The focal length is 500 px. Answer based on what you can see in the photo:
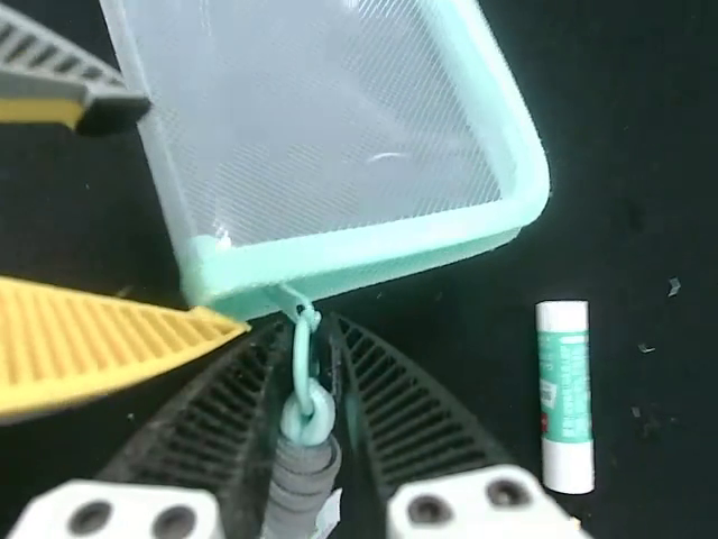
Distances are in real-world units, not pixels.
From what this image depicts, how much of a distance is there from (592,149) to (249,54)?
15.6 cm

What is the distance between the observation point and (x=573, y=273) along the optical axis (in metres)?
0.229

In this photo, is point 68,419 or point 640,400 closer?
point 68,419

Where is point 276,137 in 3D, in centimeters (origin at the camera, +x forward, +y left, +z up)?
(19.4, 3.4, 5.1)

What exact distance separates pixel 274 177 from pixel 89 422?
10.8 cm

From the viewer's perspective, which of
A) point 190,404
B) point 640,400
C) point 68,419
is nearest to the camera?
point 190,404

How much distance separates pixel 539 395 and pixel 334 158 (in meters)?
0.134

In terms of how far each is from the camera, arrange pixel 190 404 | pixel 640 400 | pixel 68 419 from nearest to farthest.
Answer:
1. pixel 190 404
2. pixel 68 419
3. pixel 640 400

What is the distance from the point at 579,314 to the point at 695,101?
132 millimetres

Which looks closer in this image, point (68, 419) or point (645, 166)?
point (68, 419)

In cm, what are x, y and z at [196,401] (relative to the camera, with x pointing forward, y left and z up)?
(9.9, 3.3, -2.6)

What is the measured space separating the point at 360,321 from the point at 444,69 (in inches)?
4.21

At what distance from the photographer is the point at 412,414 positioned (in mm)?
97

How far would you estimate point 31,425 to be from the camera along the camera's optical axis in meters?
0.172

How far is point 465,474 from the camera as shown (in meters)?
0.081

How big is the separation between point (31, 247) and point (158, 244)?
0.135ft

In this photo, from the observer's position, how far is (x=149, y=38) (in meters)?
0.183

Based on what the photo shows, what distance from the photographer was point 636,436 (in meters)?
0.233

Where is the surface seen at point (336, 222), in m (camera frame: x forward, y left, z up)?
(0.191, 0.011, 0.018)

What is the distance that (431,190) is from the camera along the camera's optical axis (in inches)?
7.88

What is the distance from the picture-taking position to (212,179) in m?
0.183

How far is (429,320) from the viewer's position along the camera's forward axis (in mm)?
211

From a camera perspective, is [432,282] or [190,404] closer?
[190,404]
